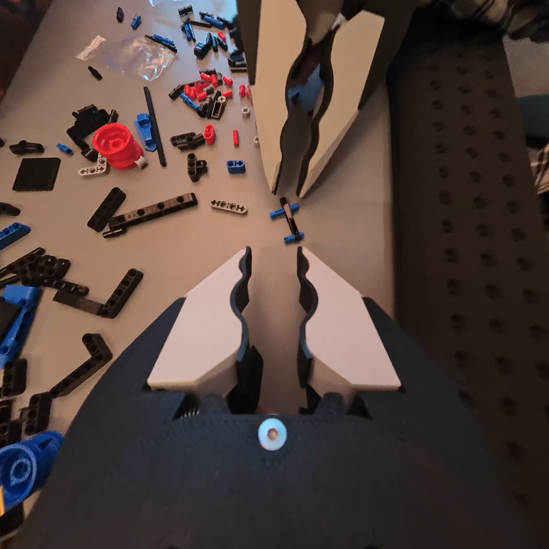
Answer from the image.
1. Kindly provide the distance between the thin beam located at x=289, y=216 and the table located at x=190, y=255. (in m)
About 0.08 meters.
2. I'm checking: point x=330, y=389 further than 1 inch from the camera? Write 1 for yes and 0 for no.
1
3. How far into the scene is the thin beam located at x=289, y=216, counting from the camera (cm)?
About 18 centimeters.
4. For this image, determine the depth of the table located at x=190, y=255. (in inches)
About 7 inches.
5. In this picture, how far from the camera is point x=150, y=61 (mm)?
About 235 millimeters.
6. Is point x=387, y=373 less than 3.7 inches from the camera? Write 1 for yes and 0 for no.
1
